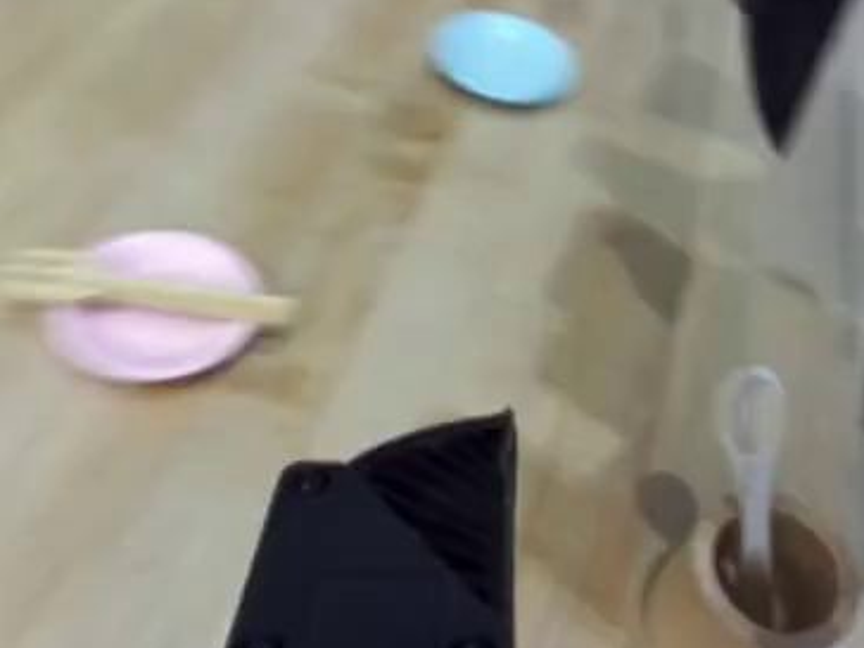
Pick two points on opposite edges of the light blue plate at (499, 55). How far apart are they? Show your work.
Real size ≈ 9.0 cm
Edge pixels: (425, 44), (576, 74)
Size in pixels = √((576 - 425)² + (74 - 44)²) = 154 px
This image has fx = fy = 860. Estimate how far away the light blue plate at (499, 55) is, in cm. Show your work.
Distance from the camera = focal length · real size / size in pixels = 860 · 9.0 / 154 = 50.3 cm
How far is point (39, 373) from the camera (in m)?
0.345
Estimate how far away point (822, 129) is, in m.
0.529
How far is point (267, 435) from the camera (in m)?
0.346
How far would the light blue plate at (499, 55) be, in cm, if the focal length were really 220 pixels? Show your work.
Distance from the camera = focal length · real size / size in pixels = 220 · 9.0 / 154 = 12.9 cm
